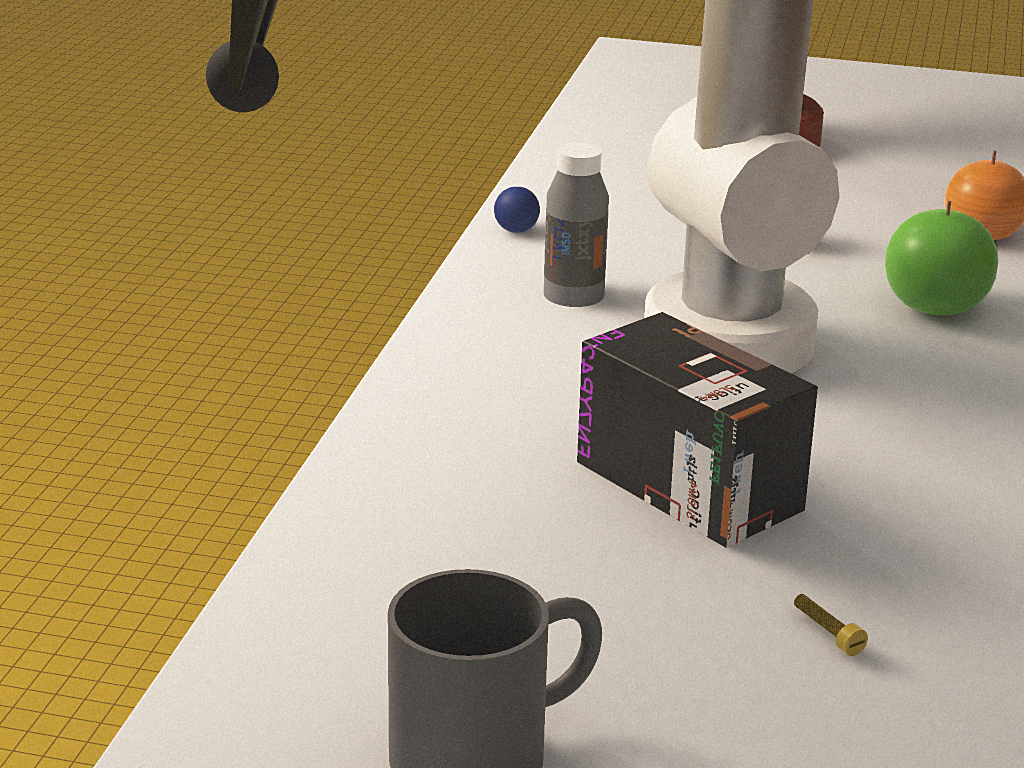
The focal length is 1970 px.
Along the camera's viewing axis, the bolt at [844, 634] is 99.8 cm out.
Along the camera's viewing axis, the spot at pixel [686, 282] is 128.6 cm out.
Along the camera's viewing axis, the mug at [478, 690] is 86.3 cm out.
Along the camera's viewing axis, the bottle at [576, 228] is 134.1 cm out.
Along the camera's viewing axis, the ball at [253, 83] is 106.8 cm out.
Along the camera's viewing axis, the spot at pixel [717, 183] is 121.2 cm out.
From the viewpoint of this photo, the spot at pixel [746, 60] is 119.3 cm away.
